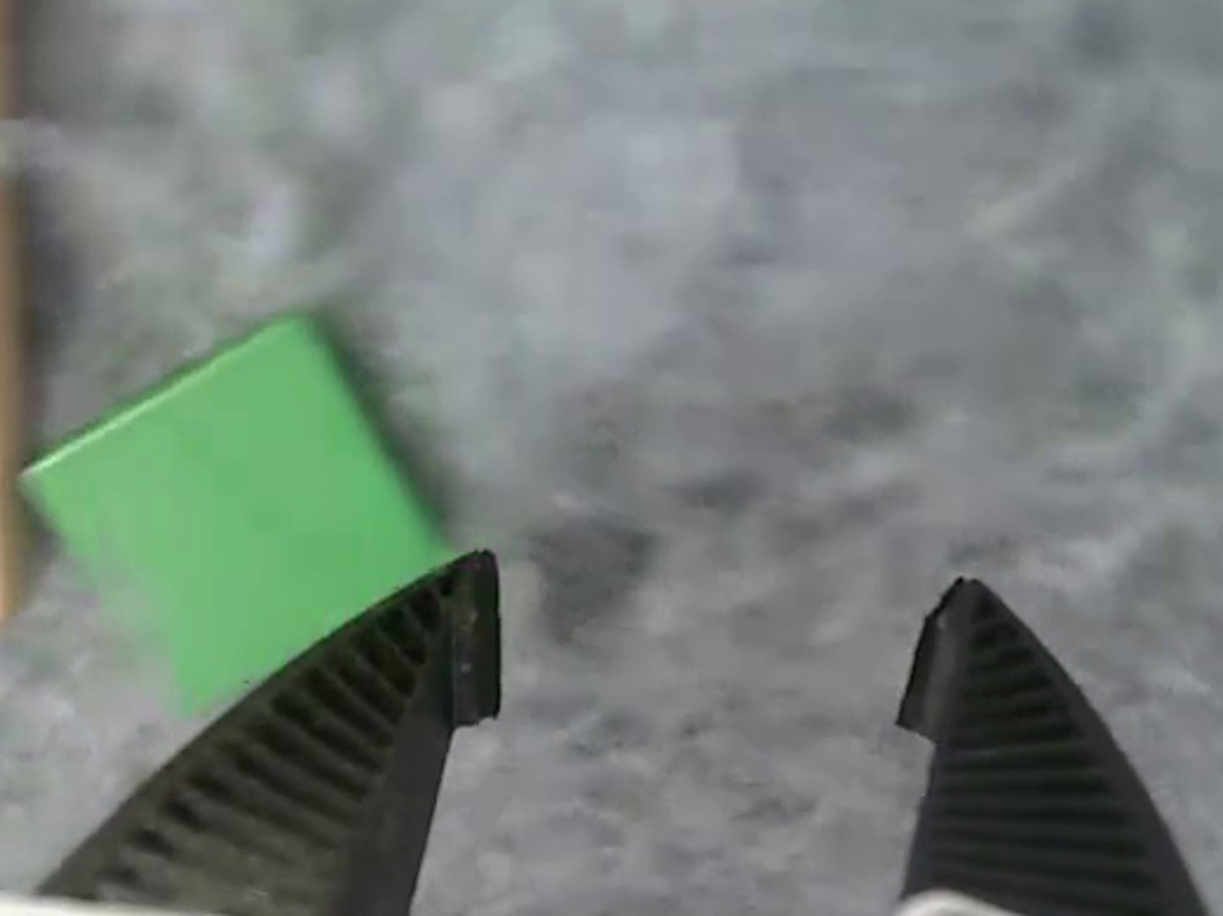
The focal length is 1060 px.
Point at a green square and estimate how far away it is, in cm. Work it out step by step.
Pixel: (233, 503)
Endpoints: (103, 597), (374, 428)
Apparent span = sqrt((374 - 103)^2 + (597 - 428)^2) = 319 px
Actual span: about 3.7 cm
Depth = focal length * actual span / apparent span = 1060 * 3.7 / 319 = 12.3 cm
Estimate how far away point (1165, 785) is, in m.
0.155
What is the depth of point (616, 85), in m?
0.125
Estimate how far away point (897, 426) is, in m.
0.137
